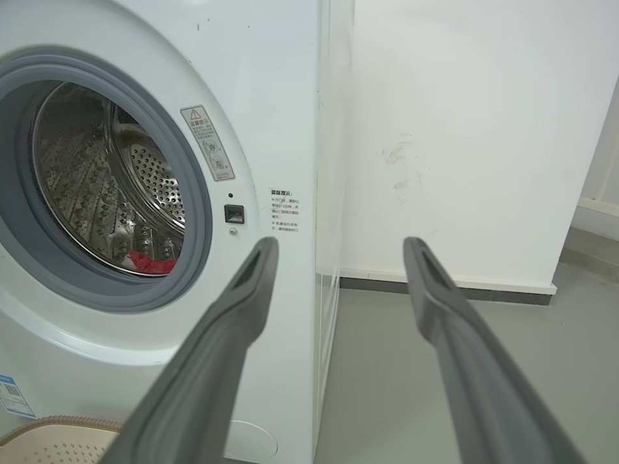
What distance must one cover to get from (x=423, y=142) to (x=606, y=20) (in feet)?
1.66

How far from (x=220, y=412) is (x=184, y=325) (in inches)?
17.32

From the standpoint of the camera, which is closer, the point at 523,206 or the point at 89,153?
the point at 89,153

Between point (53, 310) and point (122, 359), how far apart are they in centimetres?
13.1

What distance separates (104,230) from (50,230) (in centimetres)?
18.7

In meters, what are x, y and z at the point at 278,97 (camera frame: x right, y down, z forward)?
(-0.028, -0.126, 0.299)

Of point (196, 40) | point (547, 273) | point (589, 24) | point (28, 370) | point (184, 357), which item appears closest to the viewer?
point (184, 357)

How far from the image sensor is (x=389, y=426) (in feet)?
2.05

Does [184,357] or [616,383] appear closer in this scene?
[184,357]

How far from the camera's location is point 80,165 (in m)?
0.68

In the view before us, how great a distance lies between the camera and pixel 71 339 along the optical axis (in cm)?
51.3

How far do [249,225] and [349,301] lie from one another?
0.70 m

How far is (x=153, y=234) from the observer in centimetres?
79.1

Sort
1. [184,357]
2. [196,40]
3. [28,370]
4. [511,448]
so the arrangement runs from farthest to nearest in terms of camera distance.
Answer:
[28,370], [196,40], [184,357], [511,448]

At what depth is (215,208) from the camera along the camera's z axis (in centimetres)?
38.1

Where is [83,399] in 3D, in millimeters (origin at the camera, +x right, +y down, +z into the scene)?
(-379, 281, 554)

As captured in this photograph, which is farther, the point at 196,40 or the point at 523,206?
the point at 523,206

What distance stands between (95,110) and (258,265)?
771 mm

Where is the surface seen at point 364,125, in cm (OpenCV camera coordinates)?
(15.5, -29.9, 87.9)

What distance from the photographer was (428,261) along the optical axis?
0.10 metres

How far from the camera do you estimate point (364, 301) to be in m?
1.01

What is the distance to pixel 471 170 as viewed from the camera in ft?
2.83

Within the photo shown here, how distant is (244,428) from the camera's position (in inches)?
20.14
